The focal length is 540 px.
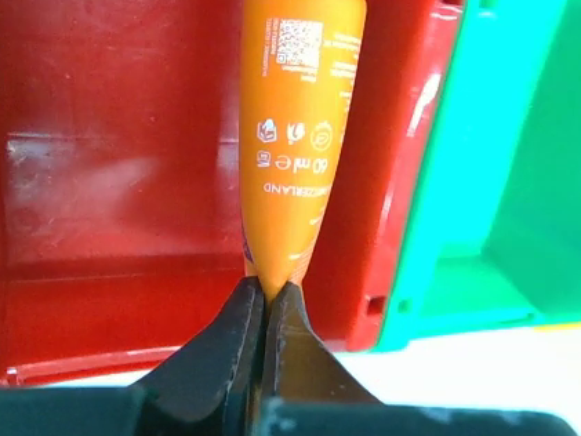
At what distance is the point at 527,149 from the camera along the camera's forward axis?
0.252 meters

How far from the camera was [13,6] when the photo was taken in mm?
160

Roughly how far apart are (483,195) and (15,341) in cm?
20.9

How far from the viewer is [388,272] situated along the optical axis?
0.158 meters

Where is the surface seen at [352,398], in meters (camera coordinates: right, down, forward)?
(0.009, 0.026, 0.076)

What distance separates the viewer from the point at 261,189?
0.428 feet

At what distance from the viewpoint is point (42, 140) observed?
179 mm

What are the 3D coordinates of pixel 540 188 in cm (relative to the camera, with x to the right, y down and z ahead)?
(11.3, -1.3, 24.6)

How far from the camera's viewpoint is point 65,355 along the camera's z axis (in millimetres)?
175

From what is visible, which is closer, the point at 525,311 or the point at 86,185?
the point at 86,185

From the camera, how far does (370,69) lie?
0.148 metres

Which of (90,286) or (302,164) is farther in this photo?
(90,286)

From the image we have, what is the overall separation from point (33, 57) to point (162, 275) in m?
0.092

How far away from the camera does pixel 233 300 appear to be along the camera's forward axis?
12.5cm

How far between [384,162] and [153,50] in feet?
0.290

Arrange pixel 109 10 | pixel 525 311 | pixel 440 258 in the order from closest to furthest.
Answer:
pixel 109 10 → pixel 525 311 → pixel 440 258

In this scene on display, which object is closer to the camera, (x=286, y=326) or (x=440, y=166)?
(x=286, y=326)

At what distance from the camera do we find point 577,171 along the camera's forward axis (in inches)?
8.97

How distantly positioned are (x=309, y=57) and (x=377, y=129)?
35 mm

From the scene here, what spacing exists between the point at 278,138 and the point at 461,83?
50 mm

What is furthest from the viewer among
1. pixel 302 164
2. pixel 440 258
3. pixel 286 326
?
pixel 440 258

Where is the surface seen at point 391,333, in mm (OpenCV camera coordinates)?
(32, 36, 169)

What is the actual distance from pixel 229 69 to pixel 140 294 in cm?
9.0
